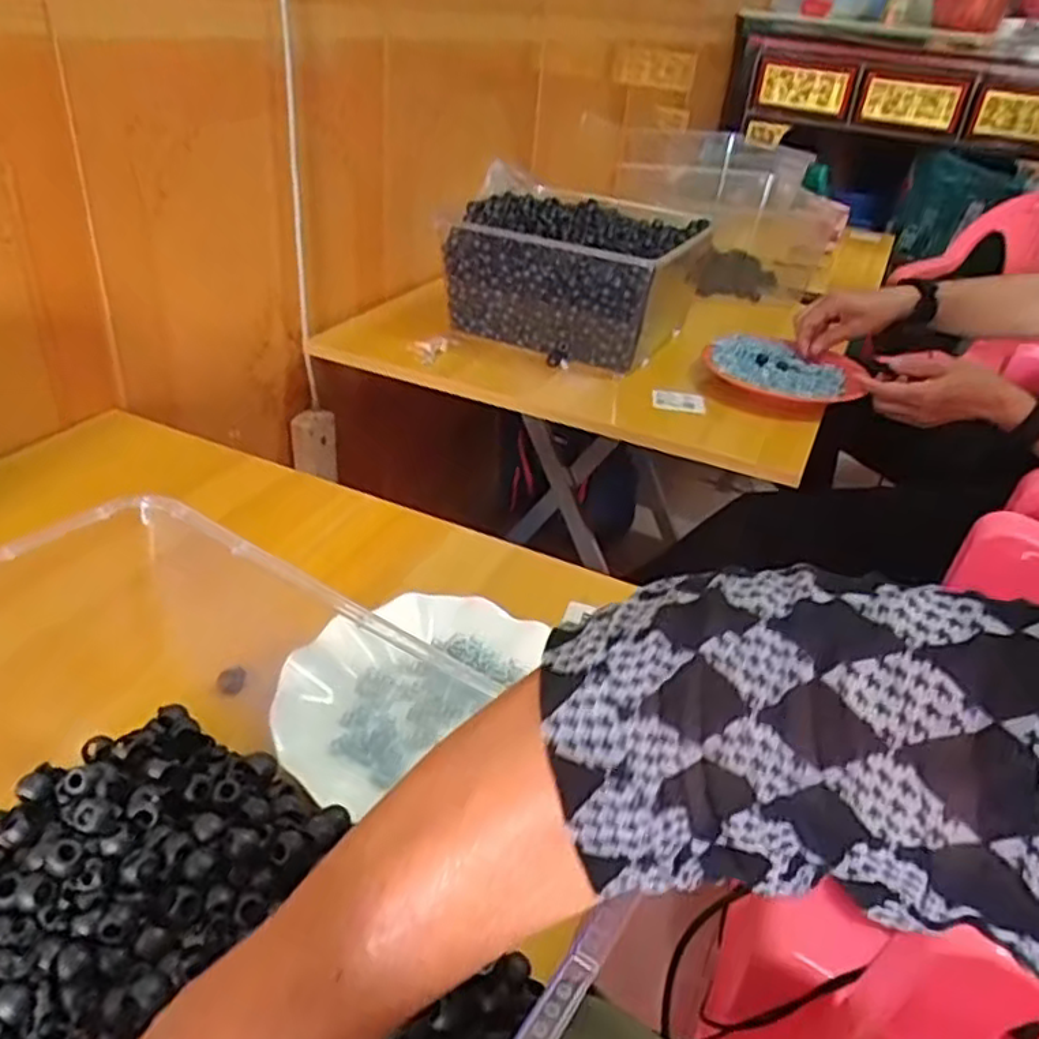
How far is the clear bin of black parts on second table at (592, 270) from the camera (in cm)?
108.9
